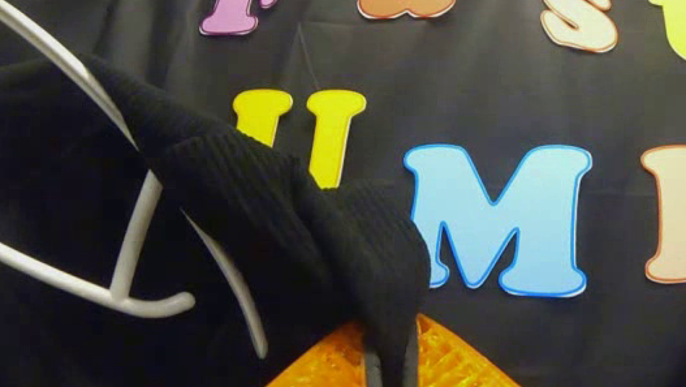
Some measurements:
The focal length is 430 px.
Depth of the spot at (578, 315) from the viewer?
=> The spot at (578, 315) sits about 63.6cm away.
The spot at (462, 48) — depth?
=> 78.3cm.
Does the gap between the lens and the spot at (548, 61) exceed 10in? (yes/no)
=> Yes.
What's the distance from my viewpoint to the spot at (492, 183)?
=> The depth is 71.8cm.
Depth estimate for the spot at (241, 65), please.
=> Maybe 91.4cm.
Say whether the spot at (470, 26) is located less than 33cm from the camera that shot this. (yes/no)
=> No.
